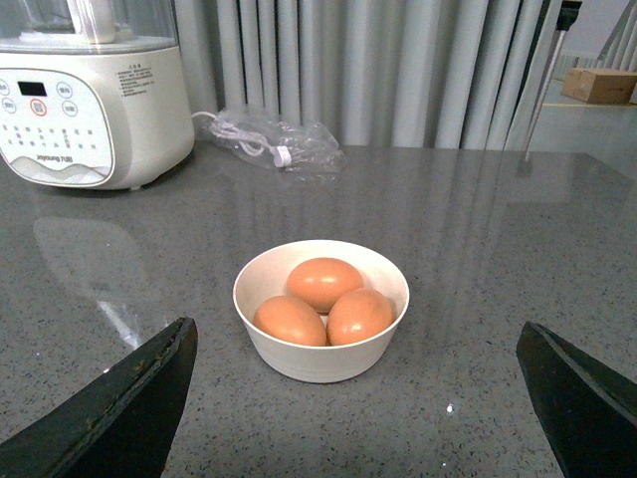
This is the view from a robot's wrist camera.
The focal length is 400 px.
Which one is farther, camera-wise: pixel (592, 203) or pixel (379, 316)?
Pixel (592, 203).
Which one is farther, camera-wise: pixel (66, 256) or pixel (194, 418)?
Pixel (66, 256).
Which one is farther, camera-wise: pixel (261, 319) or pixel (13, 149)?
Pixel (13, 149).
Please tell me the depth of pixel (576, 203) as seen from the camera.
50.8cm.
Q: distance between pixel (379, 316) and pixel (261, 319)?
7.6cm.
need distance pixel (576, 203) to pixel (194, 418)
51.6cm.
